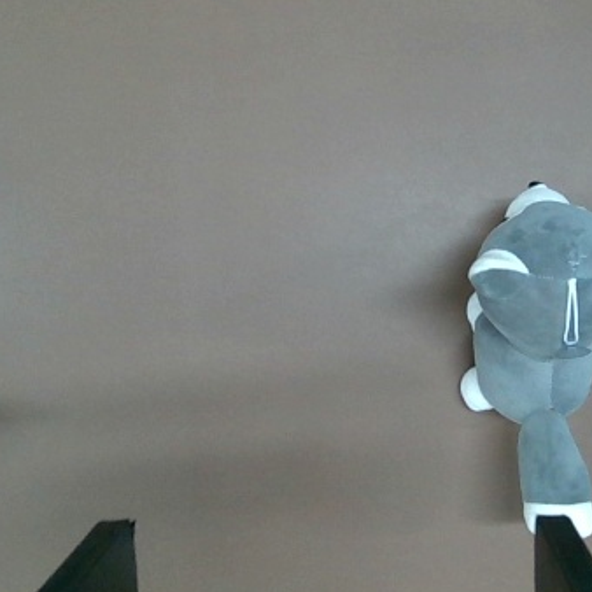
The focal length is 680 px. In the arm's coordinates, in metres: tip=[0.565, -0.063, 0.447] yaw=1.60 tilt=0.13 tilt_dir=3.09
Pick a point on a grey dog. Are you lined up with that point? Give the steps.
Grey dog: pixel (552, 331)
Spot straight below the gripper: (359, 353)
Gap right in the picture ≈ 0.140 m
Gap up in the picture ≈ 0.027 m
Picture right, in the arm's axes = (cos(yaw), sin(yaw)) = (cos(1.60), sin(1.60)) = (-0.029, 1.000)
Picture up, in the arm's axes = (-sin(yaw), cos(yaw)) = (-1.000, -0.029)
Move = gap right × picture right + gap up × picture up = 0.140 × (-0.029, 1.000) + 0.027 × (-1.000, -0.029) = (-0.031, 0.139) m
Goal = tip + move = (0.565, -0.063) + (-0.031, 0.139) = (0.534, 0.076) m
Distance to move = √((-0.031)² + 0.139²) = 0.142 m
Lined up (within 0.02 m)? 0.142 ≥ 0.02, so no
